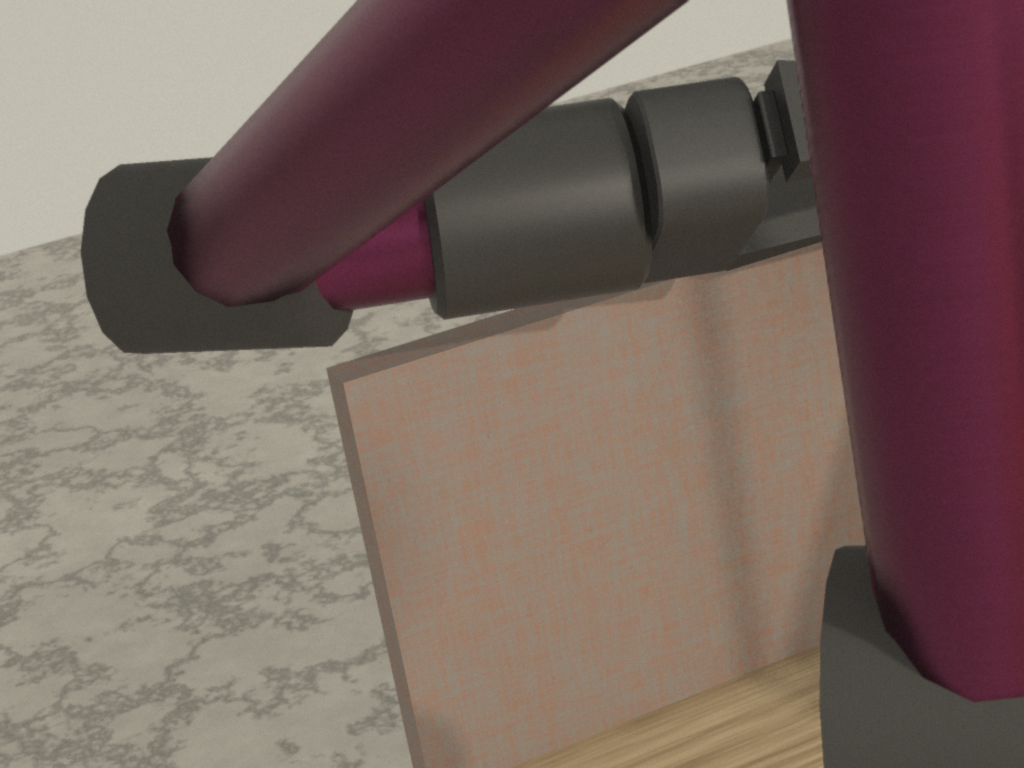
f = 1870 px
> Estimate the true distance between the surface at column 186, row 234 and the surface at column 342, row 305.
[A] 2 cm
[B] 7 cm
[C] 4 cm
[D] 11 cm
B
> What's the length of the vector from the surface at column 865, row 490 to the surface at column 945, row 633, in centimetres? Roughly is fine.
4 cm
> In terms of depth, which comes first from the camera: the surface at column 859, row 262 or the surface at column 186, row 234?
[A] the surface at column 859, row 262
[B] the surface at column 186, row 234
A
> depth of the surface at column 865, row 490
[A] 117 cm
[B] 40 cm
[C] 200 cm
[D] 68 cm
B
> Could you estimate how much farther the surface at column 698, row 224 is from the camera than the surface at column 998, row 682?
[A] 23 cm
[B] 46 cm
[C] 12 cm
A
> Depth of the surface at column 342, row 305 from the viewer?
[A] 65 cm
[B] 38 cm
A
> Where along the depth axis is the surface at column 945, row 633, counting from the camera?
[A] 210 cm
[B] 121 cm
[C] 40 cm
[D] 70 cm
C
